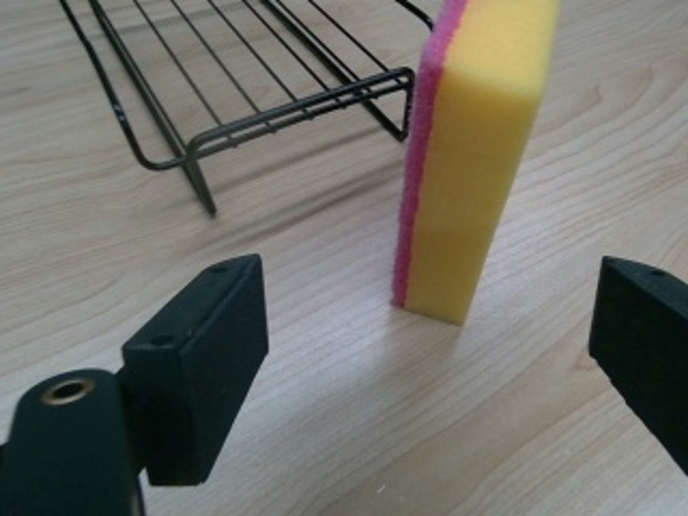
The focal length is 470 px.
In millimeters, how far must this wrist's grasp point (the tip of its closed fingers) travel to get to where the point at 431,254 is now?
44

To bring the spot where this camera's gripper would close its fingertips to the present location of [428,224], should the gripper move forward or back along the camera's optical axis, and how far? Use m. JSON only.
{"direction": "forward", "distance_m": 0.031}

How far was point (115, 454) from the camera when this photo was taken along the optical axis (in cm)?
5.5

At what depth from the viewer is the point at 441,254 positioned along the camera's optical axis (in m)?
0.152

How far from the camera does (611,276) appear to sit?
0.088m

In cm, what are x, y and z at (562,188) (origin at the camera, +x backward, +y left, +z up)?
(-23.2, -11.3, 3.6)

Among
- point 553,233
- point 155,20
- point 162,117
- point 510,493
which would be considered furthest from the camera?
point 155,20

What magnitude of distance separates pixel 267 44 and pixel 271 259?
16.9 cm

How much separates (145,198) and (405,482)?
0.556 ft

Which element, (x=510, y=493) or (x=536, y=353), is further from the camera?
(x=536, y=353)

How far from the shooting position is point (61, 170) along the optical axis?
238 millimetres

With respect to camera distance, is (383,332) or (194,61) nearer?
(383,332)

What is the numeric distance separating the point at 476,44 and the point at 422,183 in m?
0.039

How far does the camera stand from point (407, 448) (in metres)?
0.160

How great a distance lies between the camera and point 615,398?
0.168 m

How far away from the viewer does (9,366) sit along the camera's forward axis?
0.593 feet

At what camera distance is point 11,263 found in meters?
0.207

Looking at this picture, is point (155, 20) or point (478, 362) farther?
point (155, 20)

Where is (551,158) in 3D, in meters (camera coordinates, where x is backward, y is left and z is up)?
(-0.244, -0.113, 0.054)

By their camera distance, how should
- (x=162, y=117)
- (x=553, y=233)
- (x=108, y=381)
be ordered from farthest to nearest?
(x=162, y=117) → (x=553, y=233) → (x=108, y=381)

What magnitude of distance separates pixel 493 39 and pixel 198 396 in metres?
0.099

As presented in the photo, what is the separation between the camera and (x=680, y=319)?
2.77 inches

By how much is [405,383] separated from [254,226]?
9.9cm

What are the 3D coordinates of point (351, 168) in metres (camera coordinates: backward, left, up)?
(-0.239, -0.005, 0.045)

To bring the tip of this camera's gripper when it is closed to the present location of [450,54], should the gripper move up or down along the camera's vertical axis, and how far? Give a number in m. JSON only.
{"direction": "up", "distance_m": 0.054}

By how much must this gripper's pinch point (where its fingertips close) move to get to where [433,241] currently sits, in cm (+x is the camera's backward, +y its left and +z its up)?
(-3.6, -0.9, 1.3)

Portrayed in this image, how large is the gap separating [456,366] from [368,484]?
54mm
